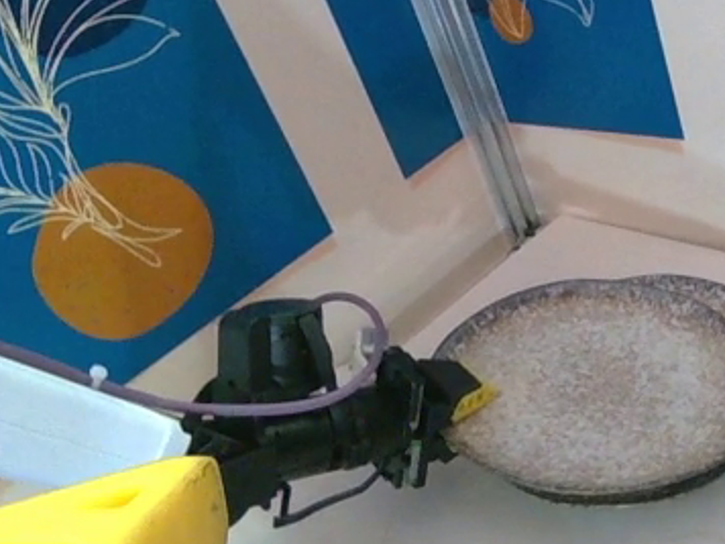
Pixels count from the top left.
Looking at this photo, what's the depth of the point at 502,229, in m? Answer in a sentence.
From the viewpoint of this photo, the point at 502,229 is 1.019 m away.
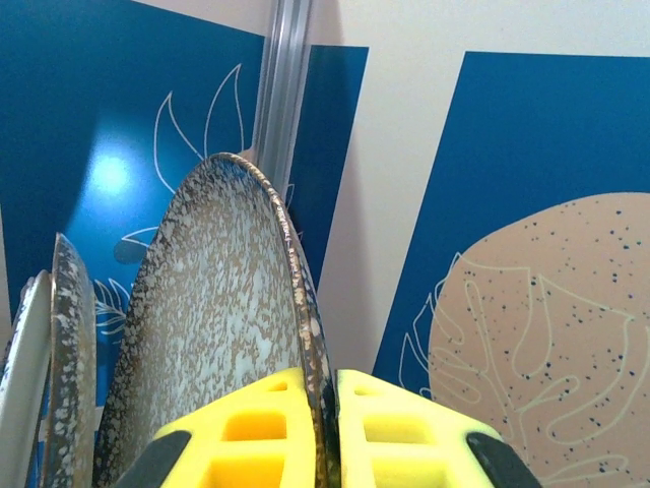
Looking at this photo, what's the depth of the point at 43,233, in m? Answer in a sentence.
From the viewpoint of this photo, the point at 43,233 is 0.411 m away.
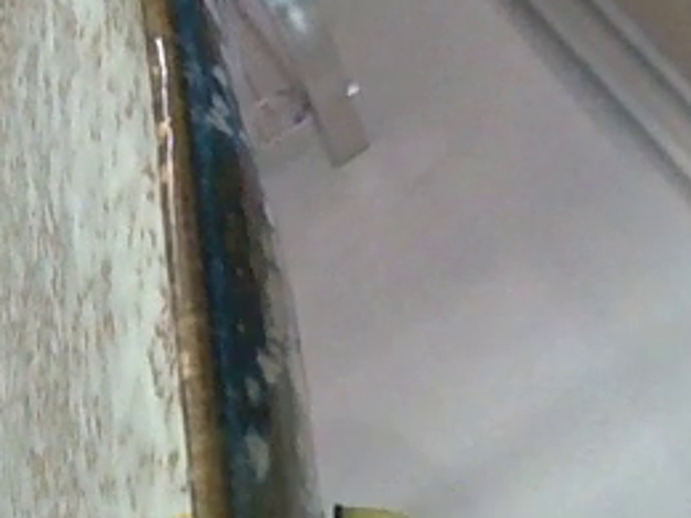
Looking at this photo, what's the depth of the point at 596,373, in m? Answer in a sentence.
From the viewpoint of this photo, the point at 596,373 is 0.501 m away.
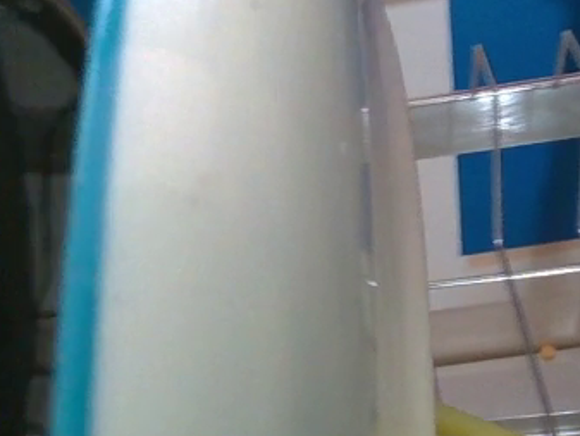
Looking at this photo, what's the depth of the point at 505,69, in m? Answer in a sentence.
From the viewpoint of this photo, the point at 505,69 is 0.347 m away.
